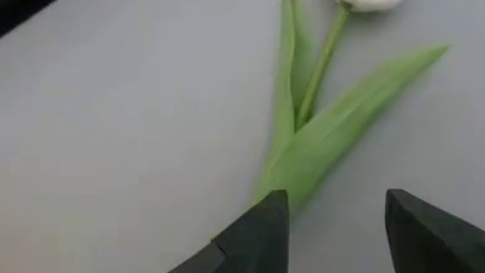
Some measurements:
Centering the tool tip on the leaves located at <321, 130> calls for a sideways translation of 0.3cm left.
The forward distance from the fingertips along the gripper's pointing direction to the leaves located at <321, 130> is 3.1cm.
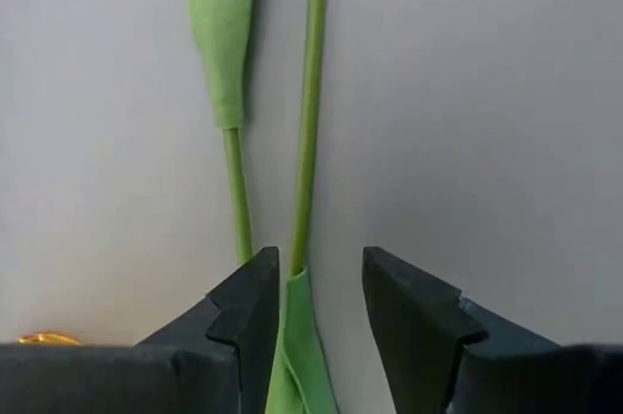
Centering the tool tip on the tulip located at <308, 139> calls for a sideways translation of 0.5cm left.
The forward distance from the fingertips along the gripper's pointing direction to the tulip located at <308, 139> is 1.6cm.
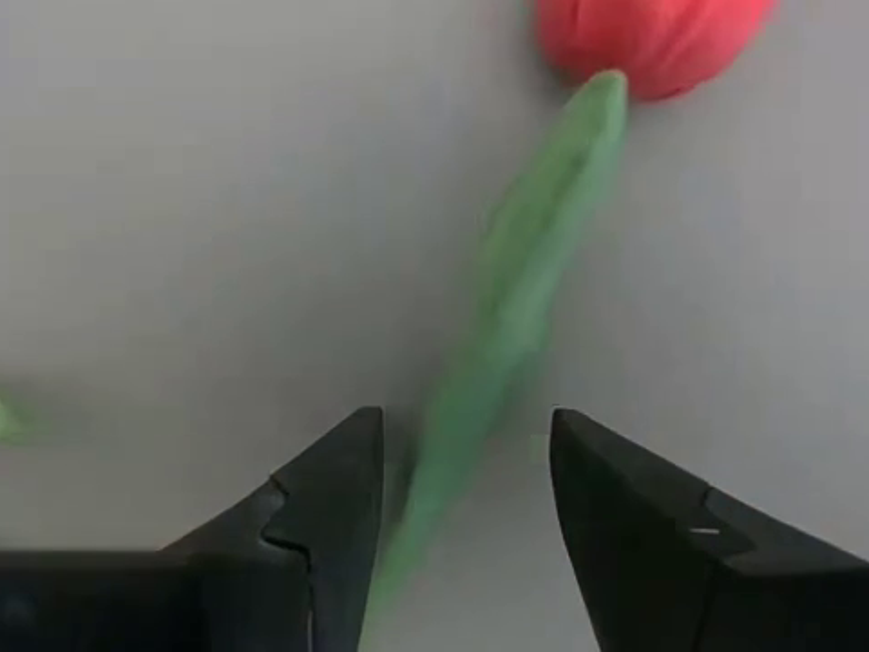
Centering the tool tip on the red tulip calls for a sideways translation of 2.0cm right.
